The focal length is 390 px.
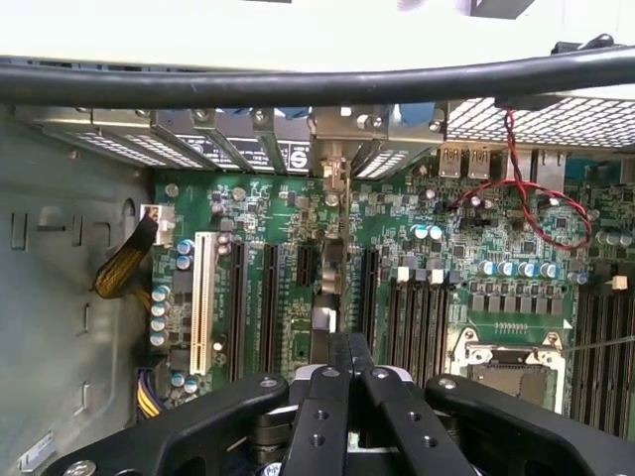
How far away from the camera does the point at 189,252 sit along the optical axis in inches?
9.47

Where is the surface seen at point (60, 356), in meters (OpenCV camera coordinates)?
(-0.113, 0.050, 0.170)

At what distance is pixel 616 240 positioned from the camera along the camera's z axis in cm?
24.7

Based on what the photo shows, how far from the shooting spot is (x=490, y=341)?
0.252 meters

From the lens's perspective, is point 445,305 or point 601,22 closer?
point 445,305

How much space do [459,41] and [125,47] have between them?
0.263 ft

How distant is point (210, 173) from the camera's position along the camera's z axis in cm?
24.6

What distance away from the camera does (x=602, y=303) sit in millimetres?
250

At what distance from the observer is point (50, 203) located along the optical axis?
15.7cm

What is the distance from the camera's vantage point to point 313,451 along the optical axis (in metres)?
0.074

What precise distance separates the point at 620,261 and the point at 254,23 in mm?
276

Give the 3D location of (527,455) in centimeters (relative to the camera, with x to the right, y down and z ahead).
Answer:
(4.7, 4.8, 8.7)

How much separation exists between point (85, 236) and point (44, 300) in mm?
39

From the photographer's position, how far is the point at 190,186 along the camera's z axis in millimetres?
245

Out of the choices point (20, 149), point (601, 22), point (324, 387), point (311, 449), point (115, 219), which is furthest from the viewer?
point (601, 22)

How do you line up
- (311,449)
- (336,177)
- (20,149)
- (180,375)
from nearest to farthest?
(311,449) → (20,149) → (336,177) → (180,375)

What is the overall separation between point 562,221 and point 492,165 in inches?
2.49

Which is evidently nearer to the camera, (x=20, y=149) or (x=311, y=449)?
(x=311, y=449)

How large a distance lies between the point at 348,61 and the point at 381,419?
8.6 cm

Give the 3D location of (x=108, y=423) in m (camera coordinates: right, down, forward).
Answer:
(-0.116, 0.101, 0.215)

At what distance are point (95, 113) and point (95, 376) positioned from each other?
0.138 meters

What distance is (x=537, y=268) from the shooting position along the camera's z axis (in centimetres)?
25.0

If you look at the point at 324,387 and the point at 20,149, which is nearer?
the point at 324,387
